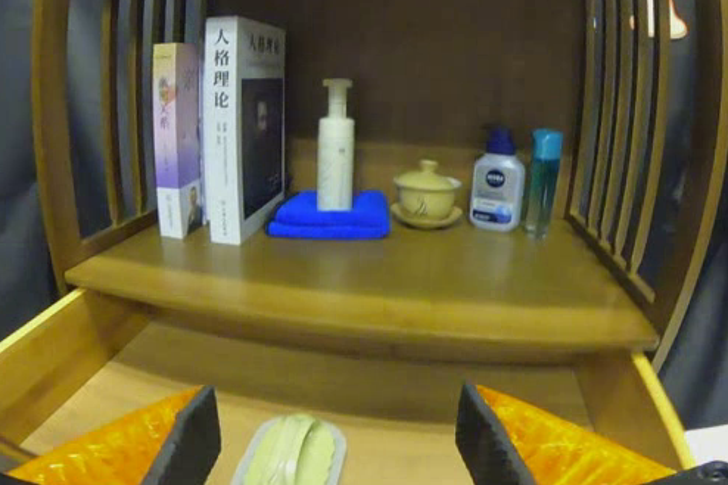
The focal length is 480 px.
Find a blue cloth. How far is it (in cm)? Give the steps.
Pixel: (299, 223)
Endpoints: (276, 214), (388, 214)
Size in pixels = 388 - 276 = 112 px
Real size: about 12.3 cm
Depth = focal length * real size / size in pixels = 480 * 12.3 / 112 = 52.7 cm
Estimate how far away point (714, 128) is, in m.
0.254
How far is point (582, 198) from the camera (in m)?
0.557
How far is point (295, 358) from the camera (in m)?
0.451
